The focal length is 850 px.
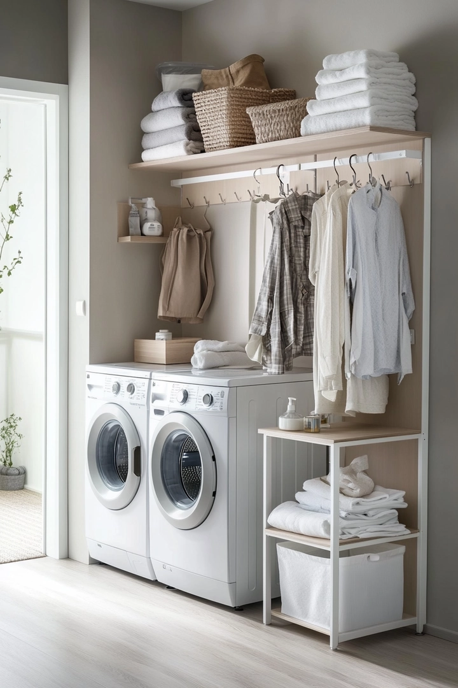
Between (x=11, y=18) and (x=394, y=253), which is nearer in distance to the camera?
(x=394, y=253)

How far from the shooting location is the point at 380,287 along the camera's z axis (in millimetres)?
3082

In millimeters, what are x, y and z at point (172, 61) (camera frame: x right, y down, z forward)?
(-284, -1405, 4258)

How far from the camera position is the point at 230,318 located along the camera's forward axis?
4.11 m

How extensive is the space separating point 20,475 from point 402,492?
2.54 m

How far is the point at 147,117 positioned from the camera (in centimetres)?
408

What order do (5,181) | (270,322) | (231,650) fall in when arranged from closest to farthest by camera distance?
(231,650), (270,322), (5,181)

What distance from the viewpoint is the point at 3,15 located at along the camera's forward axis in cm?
394

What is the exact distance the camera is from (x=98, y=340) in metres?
4.05

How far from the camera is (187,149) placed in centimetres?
385

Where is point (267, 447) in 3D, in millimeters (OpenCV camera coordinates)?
(146, 392, 3242)

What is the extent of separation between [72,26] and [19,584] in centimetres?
260

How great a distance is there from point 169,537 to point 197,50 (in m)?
2.38

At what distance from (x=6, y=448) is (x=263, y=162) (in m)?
2.26

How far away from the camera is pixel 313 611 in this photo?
309 cm

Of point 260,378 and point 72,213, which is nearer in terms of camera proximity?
point 260,378

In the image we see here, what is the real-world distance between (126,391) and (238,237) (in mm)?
906

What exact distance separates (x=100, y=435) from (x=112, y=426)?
72 millimetres

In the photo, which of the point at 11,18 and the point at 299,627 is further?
the point at 11,18

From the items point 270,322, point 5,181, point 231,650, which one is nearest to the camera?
point 231,650

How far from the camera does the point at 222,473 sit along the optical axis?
3291mm

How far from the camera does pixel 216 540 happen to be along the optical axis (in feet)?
10.9

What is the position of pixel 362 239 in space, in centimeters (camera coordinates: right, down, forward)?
(48, -37, 306)
